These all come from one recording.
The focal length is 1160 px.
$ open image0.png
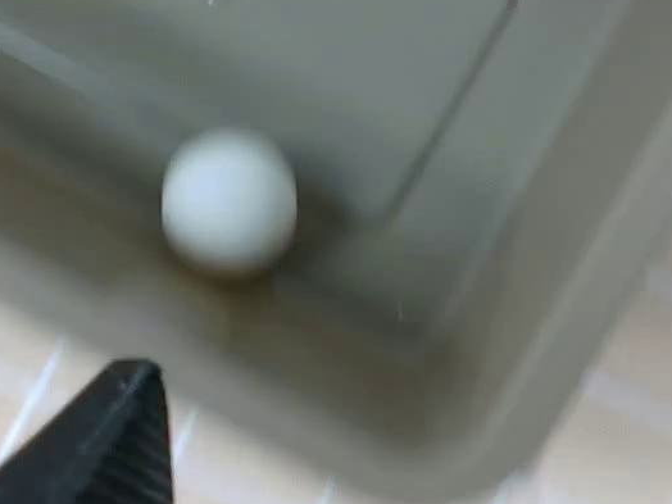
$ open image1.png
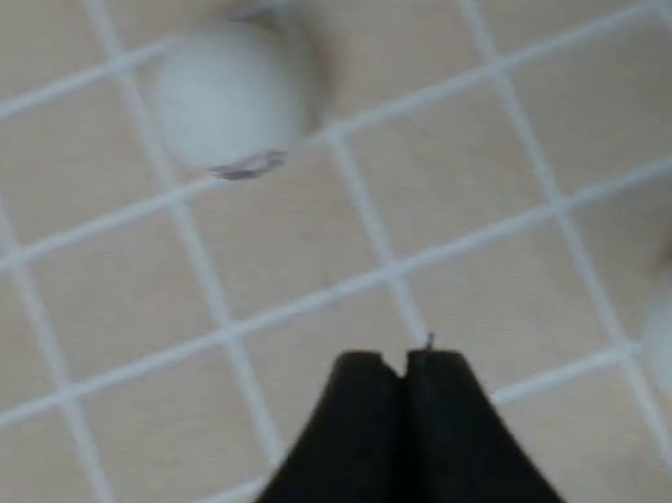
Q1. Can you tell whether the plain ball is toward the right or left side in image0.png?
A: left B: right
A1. A

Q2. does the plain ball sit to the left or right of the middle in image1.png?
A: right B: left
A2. B

